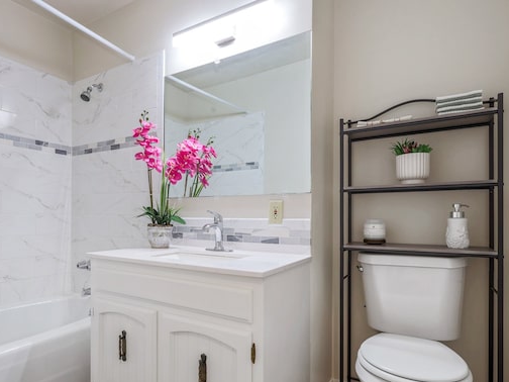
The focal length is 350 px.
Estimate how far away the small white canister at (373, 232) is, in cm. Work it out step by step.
Edge pixels: (374, 219), (374, 244)
Actual size ≈ 12.3 cm
Apparent size = 244 - 219 = 25 px
Depth = focal length × actual size / apparent size = 350 × 12.3 / 25 = 172.2 cm
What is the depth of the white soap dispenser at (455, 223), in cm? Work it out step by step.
Edge pixels: (456, 202), (457, 249)
Actual size ≈ 20.1 cm
Apparent size = √((457 - 456)² + (249 - 202)²) = 47 px
Depth = focal length × actual size / apparent size = 350 × 20.1 / 47 = 149.7 cm
